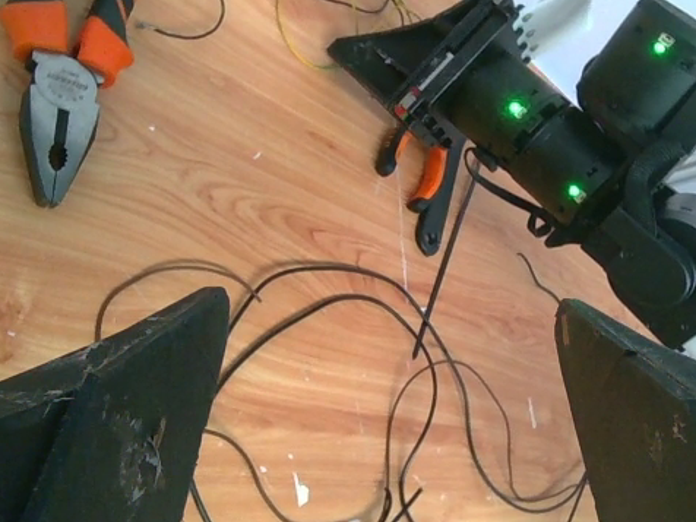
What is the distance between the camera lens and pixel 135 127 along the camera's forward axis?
293 mm

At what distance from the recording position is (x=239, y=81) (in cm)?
34.5

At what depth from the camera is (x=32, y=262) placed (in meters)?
0.25

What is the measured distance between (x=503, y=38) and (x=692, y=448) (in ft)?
0.99

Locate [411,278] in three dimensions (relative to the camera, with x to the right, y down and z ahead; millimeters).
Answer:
(47, 13, 417)

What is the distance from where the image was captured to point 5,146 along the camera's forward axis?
0.819 ft

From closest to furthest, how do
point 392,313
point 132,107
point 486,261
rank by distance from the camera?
1. point 132,107
2. point 392,313
3. point 486,261

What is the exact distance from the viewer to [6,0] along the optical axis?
0.26 m

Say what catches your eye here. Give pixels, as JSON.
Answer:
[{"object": "zip tie", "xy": [442, 268]}]

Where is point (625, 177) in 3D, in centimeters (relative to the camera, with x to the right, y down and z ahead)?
(14.8, -4.4, 29.1)

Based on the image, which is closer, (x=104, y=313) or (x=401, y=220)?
(x=104, y=313)

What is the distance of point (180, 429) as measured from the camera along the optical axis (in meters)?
0.12

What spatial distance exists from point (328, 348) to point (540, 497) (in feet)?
0.83

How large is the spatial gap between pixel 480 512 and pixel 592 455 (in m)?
0.33

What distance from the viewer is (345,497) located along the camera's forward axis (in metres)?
0.33

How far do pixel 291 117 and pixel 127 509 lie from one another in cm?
29.9

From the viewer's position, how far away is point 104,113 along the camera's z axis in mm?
283

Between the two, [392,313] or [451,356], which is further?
[451,356]
